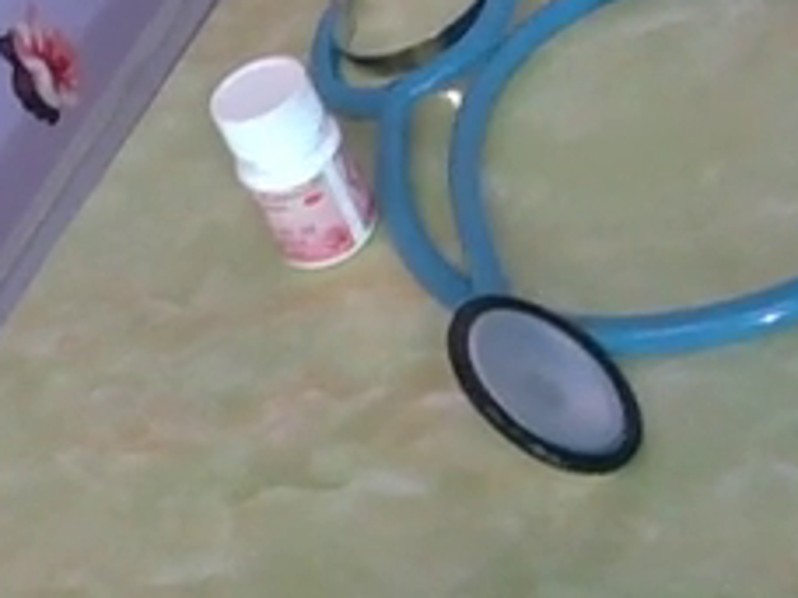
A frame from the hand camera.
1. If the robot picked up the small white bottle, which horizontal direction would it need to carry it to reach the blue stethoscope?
right
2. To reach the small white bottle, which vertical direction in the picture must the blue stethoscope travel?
up
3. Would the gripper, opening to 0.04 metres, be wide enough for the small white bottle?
yes
